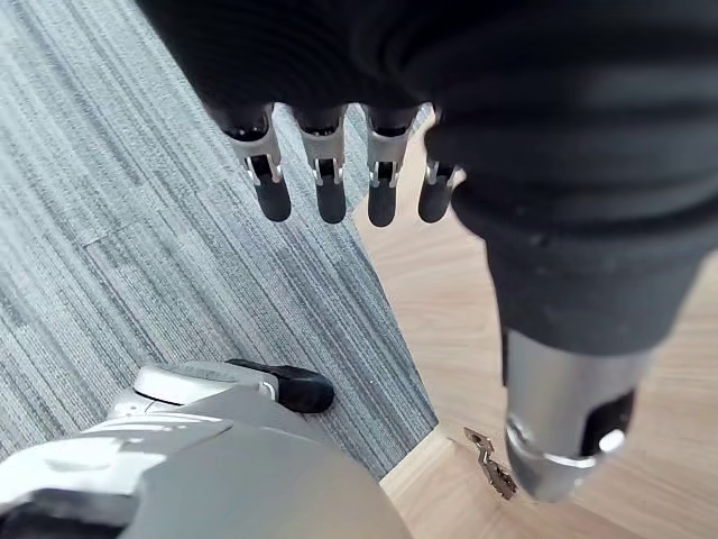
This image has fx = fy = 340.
I'd like the distance from the camera to the surface at x=258, y=308. -> 22.7 inches
Guess how far the surface at x=349, y=65 is from the lens. -> 2.5 inches
Estimate the distance between the camera and the surface at x=467, y=417. -> 19.7 inches
Are the camera and the surface at x=293, y=321 separated by more than 40 inches? -> Nope
Tell me the distance from the viewpoint to the surface at x=213, y=466. -> 4.3 inches
Compute the depth of the surface at x=247, y=305 in camera coordinates. -> 22.5 inches
10 inches: is the surface at x=309, y=116 farther than that from the camera? -> Nope
Please give distance of the surface at x=467, y=417 from the surface at x=309, y=116. -> 19.3 inches
